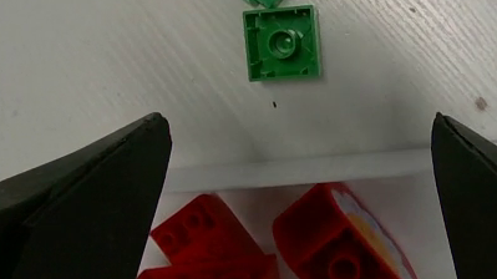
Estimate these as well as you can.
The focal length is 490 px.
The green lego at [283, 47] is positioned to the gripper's left.
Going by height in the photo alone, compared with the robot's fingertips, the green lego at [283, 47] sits higher.
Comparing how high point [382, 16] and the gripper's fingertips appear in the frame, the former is higher.
